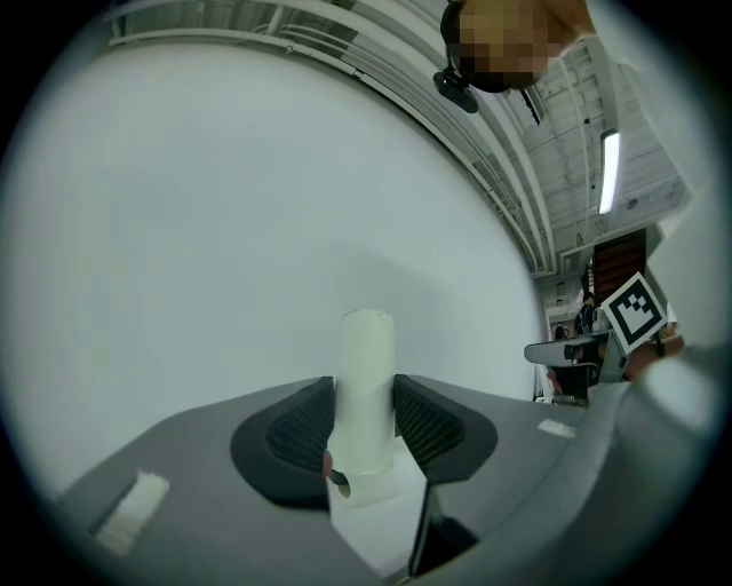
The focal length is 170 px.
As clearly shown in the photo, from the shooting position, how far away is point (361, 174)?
42.0 centimetres

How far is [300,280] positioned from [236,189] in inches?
8.31

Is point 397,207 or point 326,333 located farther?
point 397,207

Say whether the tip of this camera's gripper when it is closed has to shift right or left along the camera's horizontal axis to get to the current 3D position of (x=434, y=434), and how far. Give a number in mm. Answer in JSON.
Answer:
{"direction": "right", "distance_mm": 26}

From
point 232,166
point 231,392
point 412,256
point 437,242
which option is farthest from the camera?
point 437,242

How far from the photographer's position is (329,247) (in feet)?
1.05

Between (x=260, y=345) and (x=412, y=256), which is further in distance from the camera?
(x=412, y=256)

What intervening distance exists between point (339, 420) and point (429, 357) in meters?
0.36

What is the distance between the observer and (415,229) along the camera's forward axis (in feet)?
1.60

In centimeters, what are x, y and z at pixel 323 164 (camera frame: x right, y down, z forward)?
(-10.6, -30.6, 35.6)

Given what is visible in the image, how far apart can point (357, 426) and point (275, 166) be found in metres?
0.44

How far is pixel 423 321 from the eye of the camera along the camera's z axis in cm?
41.9

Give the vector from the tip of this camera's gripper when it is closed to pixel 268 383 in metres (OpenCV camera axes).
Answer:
(-0.155, 0.085, 0.107)

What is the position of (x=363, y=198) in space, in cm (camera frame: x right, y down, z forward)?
(-1.0, -22.9, 39.9)

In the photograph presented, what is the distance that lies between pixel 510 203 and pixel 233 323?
84.66 inches

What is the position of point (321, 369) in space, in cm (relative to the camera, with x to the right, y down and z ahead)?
(-7.4, 13.0, 26.5)

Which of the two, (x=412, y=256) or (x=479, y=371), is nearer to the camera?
(x=412, y=256)

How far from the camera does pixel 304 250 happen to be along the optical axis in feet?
0.96

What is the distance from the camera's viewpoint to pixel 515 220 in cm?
153.2

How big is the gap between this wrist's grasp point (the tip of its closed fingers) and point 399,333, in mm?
268

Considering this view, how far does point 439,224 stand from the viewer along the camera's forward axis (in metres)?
0.59

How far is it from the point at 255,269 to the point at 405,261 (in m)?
0.33

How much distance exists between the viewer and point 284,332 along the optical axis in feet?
0.81

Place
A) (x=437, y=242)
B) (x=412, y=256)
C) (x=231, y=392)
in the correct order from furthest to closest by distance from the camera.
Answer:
1. (x=437, y=242)
2. (x=412, y=256)
3. (x=231, y=392)

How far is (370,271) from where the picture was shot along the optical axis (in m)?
0.36

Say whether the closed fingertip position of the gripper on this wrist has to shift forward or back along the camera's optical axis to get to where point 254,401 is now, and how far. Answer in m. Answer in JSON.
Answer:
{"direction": "back", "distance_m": 0.046}

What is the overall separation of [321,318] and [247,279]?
0.440ft
